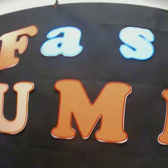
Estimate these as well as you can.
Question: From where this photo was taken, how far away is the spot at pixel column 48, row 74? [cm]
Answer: 82cm

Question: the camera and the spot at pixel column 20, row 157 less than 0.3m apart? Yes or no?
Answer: no

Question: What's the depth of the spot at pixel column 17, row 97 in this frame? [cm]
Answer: 81cm

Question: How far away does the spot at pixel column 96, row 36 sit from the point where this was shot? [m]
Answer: 0.85m

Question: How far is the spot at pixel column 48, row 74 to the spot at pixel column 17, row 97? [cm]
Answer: 21cm

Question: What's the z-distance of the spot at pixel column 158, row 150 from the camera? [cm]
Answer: 66cm

